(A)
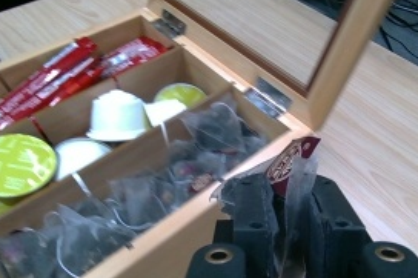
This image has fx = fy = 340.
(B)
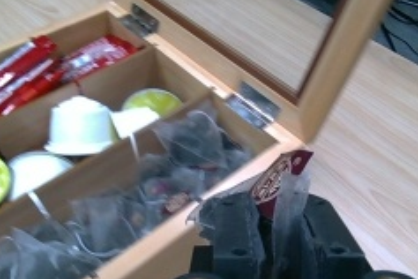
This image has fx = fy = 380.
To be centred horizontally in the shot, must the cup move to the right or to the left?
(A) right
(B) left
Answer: A
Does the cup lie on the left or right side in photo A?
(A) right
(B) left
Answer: B
